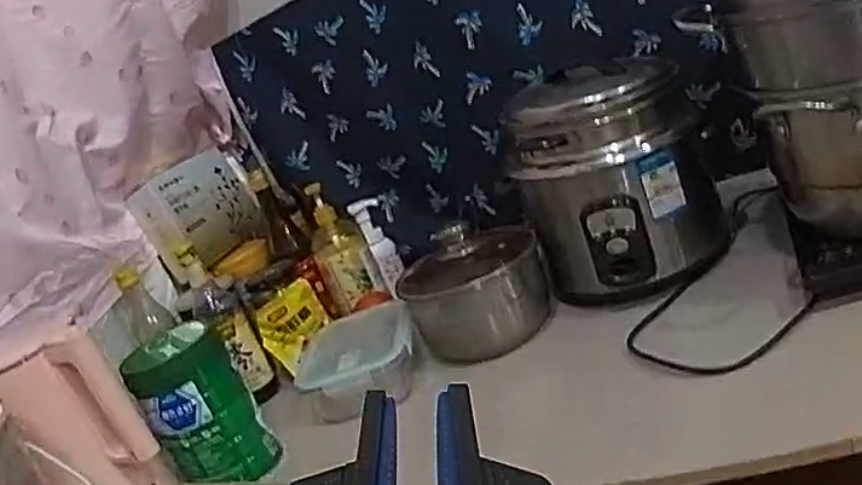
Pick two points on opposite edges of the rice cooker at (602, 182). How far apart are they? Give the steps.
True size ≈ 22.1 cm
Edges: (528, 214), (697, 143)
Apparent size = √((697 − 528)² + (214 − 143)²) = 183 px
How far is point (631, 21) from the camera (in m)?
1.00
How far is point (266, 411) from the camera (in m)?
1.00
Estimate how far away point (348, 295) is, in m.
1.10
